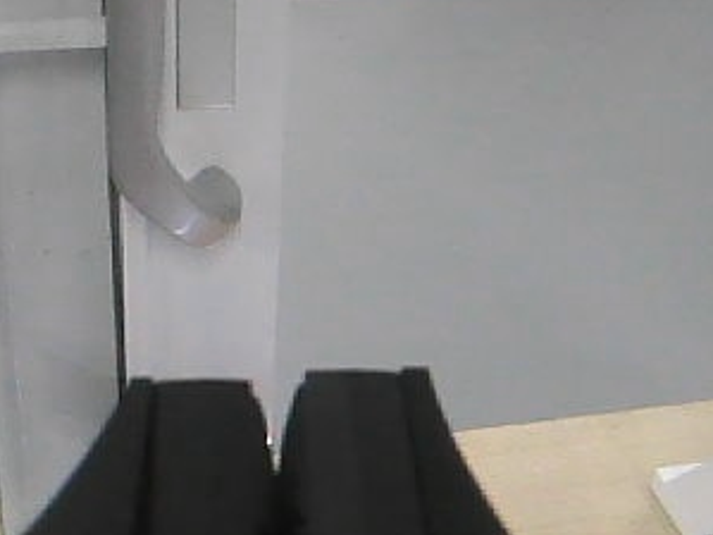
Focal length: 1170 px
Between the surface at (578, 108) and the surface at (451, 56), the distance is 0.33 meters.
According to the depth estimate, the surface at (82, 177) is 0.53 meters from the camera.
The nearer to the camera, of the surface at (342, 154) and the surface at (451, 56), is the surface at (342, 154).
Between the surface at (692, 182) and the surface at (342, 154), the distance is 0.63 meters.
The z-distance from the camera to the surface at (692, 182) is 2.15 meters.
